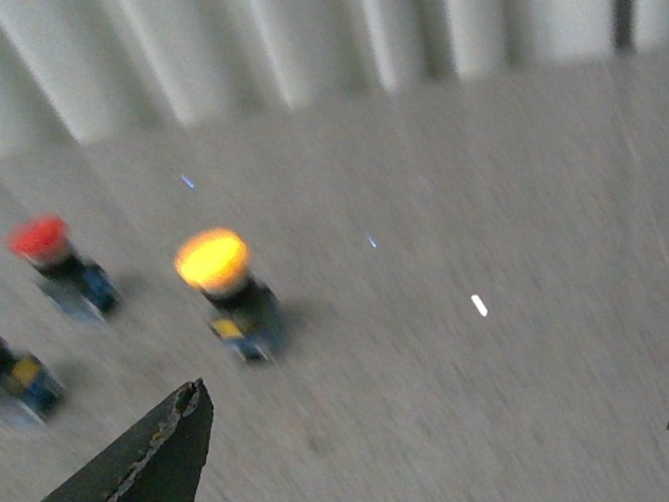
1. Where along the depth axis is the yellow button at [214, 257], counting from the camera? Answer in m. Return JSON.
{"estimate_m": 0.325}
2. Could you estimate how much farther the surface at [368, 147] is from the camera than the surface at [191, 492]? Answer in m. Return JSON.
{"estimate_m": 0.401}
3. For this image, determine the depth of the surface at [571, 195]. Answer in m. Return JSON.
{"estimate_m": 0.371}
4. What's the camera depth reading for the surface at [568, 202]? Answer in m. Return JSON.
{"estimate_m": 0.367}
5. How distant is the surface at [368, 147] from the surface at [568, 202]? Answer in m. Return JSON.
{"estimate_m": 0.186}
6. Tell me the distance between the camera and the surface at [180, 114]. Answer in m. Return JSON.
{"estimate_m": 0.647}
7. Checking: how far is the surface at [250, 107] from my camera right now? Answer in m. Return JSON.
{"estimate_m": 0.614}
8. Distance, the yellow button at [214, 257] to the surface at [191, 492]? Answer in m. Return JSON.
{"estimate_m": 0.239}
